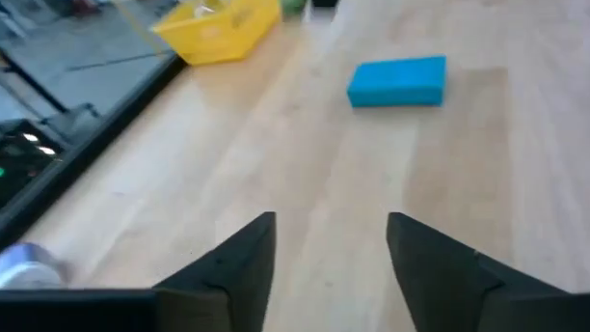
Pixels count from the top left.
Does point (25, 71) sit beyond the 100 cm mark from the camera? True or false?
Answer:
True.
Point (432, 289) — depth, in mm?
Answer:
It's about 76 mm away.
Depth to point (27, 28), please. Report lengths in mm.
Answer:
Maybe 4497 mm.
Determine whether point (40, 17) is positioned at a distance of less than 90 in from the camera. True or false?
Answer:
False.
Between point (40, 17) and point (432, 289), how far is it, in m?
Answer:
About 6.329 m.
